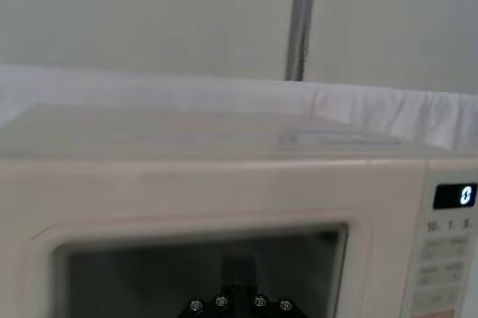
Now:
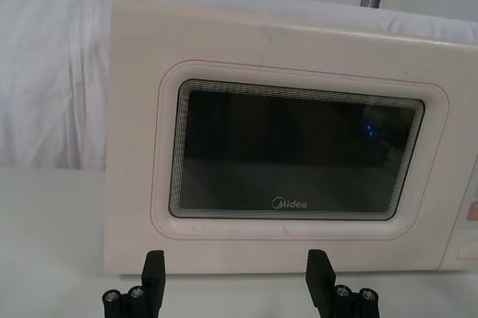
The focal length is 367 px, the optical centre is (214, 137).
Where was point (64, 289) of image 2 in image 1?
out of view
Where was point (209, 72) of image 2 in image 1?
[87, 233]
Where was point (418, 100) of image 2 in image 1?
[339, 224]
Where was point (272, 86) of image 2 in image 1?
[169, 235]
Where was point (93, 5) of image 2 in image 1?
out of view
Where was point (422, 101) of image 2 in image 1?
[343, 225]
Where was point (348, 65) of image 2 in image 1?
[255, 203]
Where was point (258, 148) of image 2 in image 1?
[161, 305]
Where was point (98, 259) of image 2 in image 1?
out of view
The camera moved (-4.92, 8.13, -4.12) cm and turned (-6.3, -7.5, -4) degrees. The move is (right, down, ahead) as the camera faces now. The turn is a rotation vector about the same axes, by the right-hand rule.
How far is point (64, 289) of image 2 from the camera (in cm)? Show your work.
Match in image 1: out of view, so can't triangulate
Estimated depth: about 33.7 cm
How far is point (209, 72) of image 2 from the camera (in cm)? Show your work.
Match in image 1: (87, 233)
Lens distortion: small
Without the rotation = (87, 233) rotated by (6.3, 7.5, 4) degrees = (136, 181)
Disparity in y = 181 - 72 = 109 px
Pixels from centre = 181 - 137 = 44 px
Depth = (focal length * move down - pixels from centre * move ahead) / disparity = (367 * 8.13 - 44 * (-4.12)) / 109 = (2983.71 - (-181.28)) / 109 = 3164.99 / 109 = 29.0 cm
